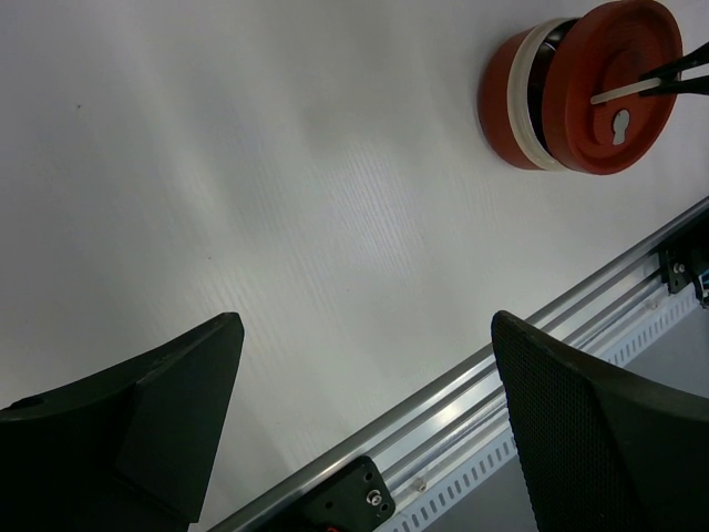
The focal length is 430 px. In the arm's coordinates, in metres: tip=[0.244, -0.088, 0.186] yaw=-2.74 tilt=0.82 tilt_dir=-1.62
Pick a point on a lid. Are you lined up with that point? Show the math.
Lid: at (604, 45)
Going straight down, the gripper lands at: (262, 259)
Error right in the picture: about 0.209 m
Error up in the picture: about 0.140 m
Picture right, in the arm's axes = (cos(yaw), sin(yaw)) = (cos(-2.74), sin(-2.74)) = (-0.920, -0.391)
Picture up, in the arm's axes = (-sin(yaw), cos(yaw)) = (0.391, -0.920)
Move = error right * picture right + error up * picture up = 0.209 * (-0.920, -0.391) + 0.140 * (0.391, -0.920) = (-0.138, -0.211) m
New position = tip + move = (0.244, -0.088) + (-0.138, -0.211) = (0.106, -0.299) m
Length of the move = sqrt((-0.138)^2 + (-0.211)^2) = 0.252 m
Lined up (within 0.02 m)? 0.252 >= 0.02, so no
